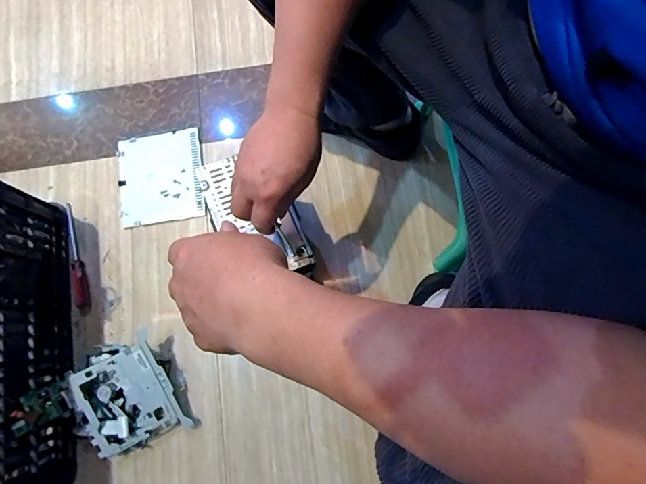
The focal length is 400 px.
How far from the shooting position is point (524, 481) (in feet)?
0.539

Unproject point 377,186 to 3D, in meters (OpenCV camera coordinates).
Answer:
(0.099, -0.101, 0.726)

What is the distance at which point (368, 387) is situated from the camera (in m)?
0.189

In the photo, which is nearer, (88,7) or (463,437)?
(463,437)

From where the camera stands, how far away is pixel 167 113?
780 millimetres

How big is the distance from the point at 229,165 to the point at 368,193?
0.281 m

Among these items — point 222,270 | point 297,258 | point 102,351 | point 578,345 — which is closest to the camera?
point 578,345

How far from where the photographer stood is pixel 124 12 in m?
0.833

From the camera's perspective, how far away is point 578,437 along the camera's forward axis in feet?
0.509

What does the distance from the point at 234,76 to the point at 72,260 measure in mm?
460

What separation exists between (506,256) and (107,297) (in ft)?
2.195

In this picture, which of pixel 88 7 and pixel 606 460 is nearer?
pixel 606 460

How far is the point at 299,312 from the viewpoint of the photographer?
209 millimetres

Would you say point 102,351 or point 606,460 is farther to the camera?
point 102,351

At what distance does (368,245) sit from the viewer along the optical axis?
0.702 meters

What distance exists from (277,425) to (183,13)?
823 millimetres

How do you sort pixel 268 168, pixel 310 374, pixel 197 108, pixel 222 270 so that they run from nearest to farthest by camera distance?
1. pixel 310 374
2. pixel 222 270
3. pixel 268 168
4. pixel 197 108

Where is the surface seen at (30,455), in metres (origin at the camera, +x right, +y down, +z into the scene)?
(-0.430, 0.314, 0.581)

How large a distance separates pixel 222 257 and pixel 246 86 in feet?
2.049

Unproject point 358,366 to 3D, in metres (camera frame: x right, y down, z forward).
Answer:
(0.017, 0.060, 0.192)

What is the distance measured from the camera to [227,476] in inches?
25.16

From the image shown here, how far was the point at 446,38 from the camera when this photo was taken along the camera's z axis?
37.6 centimetres

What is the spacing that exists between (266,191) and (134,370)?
1.403ft
